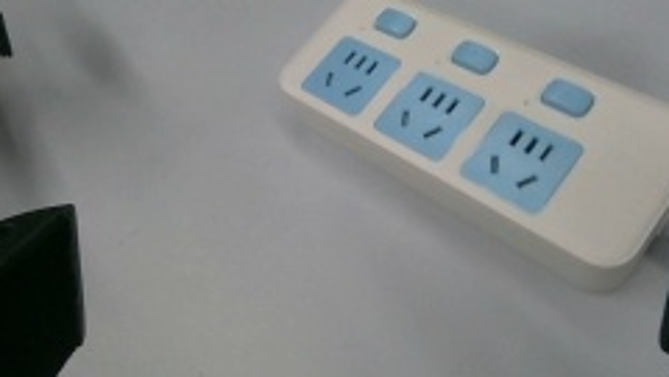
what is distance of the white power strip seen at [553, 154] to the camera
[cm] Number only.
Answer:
22.4
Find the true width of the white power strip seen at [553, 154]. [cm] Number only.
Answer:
7.3
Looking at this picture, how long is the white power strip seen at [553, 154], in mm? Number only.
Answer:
166
